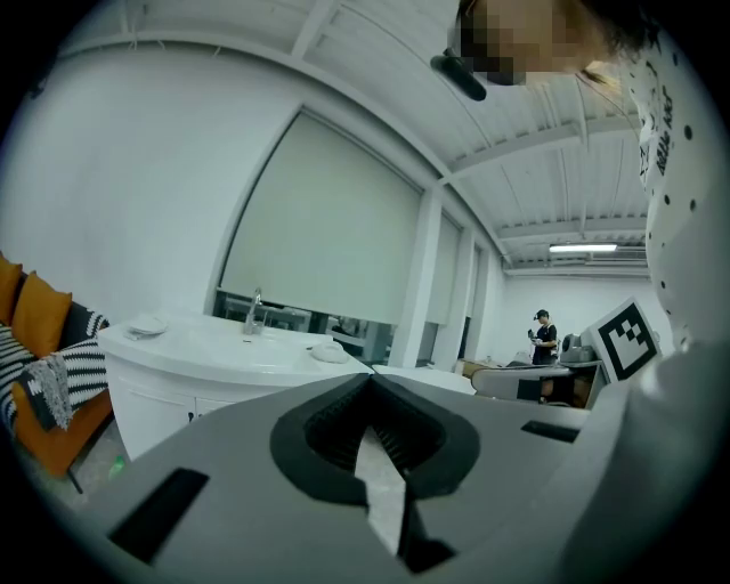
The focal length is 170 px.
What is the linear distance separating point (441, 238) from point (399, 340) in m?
1.452

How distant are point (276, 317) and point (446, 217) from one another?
2.486 metres

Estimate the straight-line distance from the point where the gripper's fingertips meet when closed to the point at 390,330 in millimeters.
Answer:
2032

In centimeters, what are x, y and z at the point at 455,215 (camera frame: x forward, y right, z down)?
(218.5, 126.1, -107.0)

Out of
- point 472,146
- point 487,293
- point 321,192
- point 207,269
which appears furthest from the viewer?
point 487,293

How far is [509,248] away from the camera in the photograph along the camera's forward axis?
303.0cm

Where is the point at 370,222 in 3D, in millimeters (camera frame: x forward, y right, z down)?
(1459, 26, -591)

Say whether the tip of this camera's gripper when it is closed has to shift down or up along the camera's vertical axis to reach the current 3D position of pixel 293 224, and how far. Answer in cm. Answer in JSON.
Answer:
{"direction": "up", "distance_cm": 51.0}

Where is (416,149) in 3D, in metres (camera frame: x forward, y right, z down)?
(1.528, 0.540, -1.523)

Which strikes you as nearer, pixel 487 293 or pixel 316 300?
pixel 316 300

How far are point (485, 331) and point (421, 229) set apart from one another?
94.81 inches

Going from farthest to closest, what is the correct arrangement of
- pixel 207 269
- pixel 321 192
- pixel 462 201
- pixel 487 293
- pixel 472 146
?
pixel 487 293 > pixel 462 201 > pixel 472 146 > pixel 321 192 > pixel 207 269

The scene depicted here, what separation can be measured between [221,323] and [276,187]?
93.2 centimetres

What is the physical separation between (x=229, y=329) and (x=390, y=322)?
131.5 cm

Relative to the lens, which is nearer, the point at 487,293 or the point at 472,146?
the point at 472,146

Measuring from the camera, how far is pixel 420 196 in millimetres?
1853

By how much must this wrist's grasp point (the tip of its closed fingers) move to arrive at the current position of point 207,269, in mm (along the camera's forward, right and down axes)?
(581, -828, -156)

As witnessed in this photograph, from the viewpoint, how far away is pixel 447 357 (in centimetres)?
222.2

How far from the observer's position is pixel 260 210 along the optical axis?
0.965 m

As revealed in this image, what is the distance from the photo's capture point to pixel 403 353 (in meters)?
1.609

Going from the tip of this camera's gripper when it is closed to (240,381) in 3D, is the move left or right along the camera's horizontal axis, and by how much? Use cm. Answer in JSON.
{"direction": "left", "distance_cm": 38.6}

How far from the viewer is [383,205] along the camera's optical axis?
1.539 metres

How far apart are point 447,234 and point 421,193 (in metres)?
0.725

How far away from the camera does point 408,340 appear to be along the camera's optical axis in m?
1.604

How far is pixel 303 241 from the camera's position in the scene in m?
1.147

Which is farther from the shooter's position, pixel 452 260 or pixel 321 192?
pixel 452 260

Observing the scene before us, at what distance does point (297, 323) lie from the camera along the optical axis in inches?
65.43
